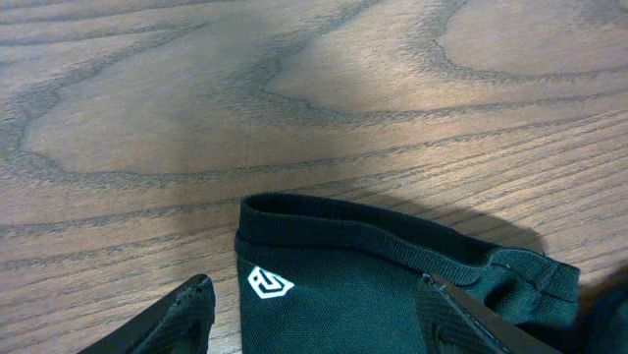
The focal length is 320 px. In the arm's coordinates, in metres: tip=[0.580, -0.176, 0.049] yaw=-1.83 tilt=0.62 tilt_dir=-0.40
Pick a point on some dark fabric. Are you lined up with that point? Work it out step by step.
Dark fabric: at (354, 252)
Going straight down, the gripper lands at: (304, 272)
Error right in the picture ≈ 0.021 m
Error up in the picture ≈ 0.009 m
Picture right, in the arm's axes = (cos(yaw), sin(yaw)) = (cos(-1.83), sin(-1.83)) = (-0.256, -0.967)
Picture up, in the arm's axes = (-sin(yaw), cos(yaw)) = (0.967, -0.256)
Move = error right * picture right + error up * picture up = 0.021 * (-0.256, -0.967) + 0.009 * (0.967, -0.256) = (0.003, -0.023) m
Target = tip + move = (0.580, -0.176) + (0.003, -0.023) = (0.583, -0.199) m
Distance to move = sqrt(0.003^2 + (-0.023)^2) = 0.023 m
Lined up (within 0.02 m)? 0.023 >= 0.02, so no
